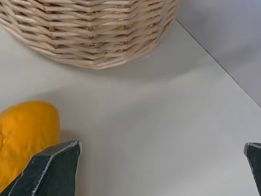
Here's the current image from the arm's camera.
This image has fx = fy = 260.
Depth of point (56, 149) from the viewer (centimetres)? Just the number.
8.2
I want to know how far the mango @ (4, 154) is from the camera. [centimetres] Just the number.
15.7
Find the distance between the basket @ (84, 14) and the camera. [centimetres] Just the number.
20.7
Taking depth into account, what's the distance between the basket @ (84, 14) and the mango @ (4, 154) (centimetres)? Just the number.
11.6
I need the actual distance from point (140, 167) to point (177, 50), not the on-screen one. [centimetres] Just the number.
15.4
